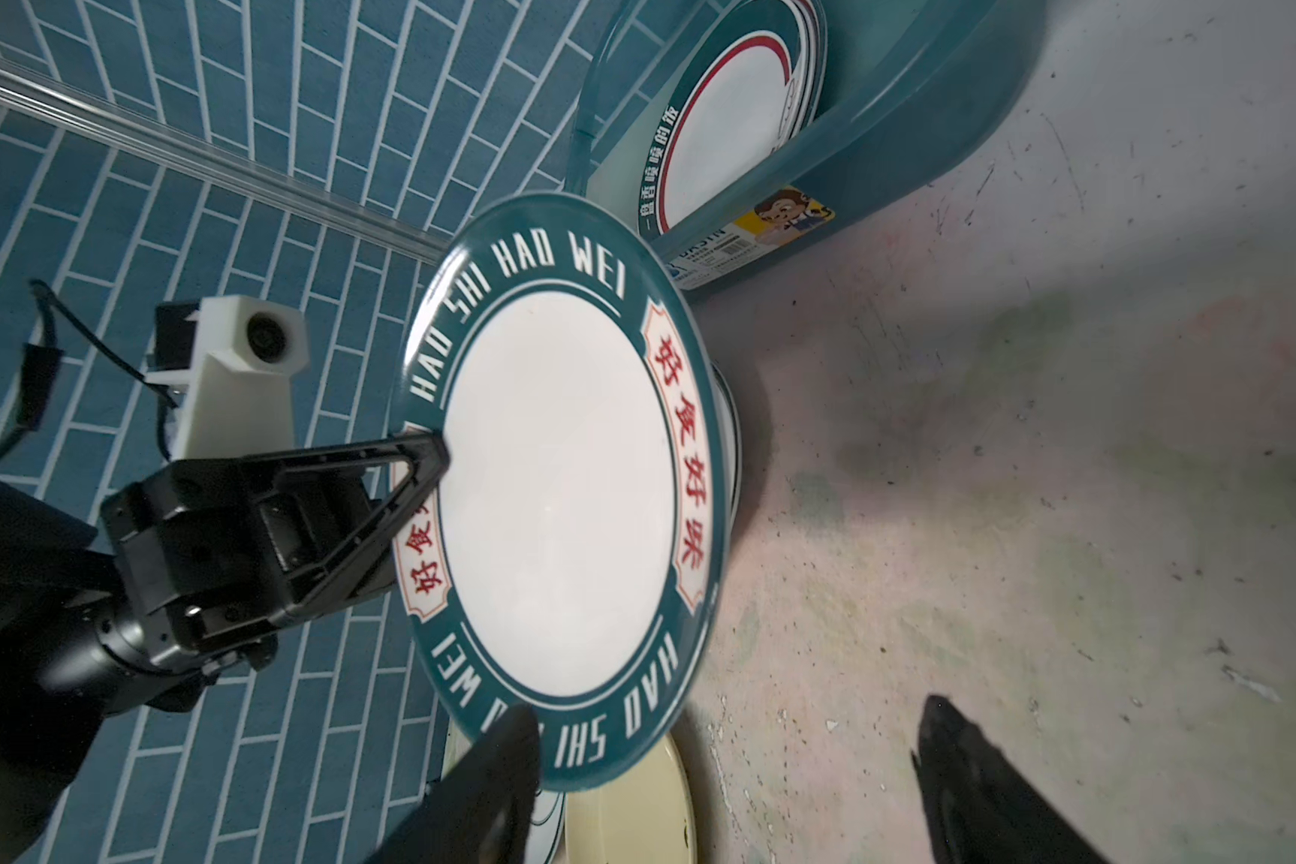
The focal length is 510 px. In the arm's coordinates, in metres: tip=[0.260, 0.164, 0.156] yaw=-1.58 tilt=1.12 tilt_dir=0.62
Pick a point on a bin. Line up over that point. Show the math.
Bin: at (934, 34)
Where the gripper would land: (1028, 681)
Gap right in the image ≈ 0.040 m (as if seen from straight overhead; perspective puts the point's pixel left of the landing spot)
Gap up in the image ≈ 0.183 m
Image right, in the arm's axes = (cos(yaw), sin(yaw)) = (cos(-1.58), sin(-1.58)) = (-0.009, -1.000)
Image up, in the arm's axes = (-sin(yaw), cos(yaw)) = (1.000, -0.009)
Move = gap right × image right + gap up × image up = 0.040 × (-0.009, -1.000) + 0.183 × (1.000, -0.009) = (0.183, -0.042) m
New position = tip + move = (0.260, 0.164) + (0.183, -0.042) = (0.443, 0.122) m
Length of the move = √(0.183² + (-0.042)²) = 0.188 m
Lined up to begin with (within 0.02 m)? 0.188 ≥ 0.02, so no
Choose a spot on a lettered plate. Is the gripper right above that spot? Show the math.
Lettered plate: at (564, 547)
Where the gripper would land: (1028, 681)
Gap right in the image ≈ -0.090 m
Gap up in the image ≈ 0.039 m
Image right, in the arm's axes = (cos(yaw), sin(yaw)) = (cos(-1.58), sin(-1.58)) = (-0.009, -1.000)
Image up, in the arm's axes = (-sin(yaw), cos(yaw)) = (1.000, -0.009)
Move = gap right × image right + gap up × image up = -0.090 × (-0.009, -1.000) + 0.039 × (1.000, -0.009) = (0.040, 0.090) m
New position = tip + move = (0.260, 0.164) + (0.040, 0.090) = (0.300, 0.254) m
Length of the move = √(0.040² + 0.090²) = 0.098 m
Lined up (within 0.02 m)? 0.098 ≥ 0.02, so no
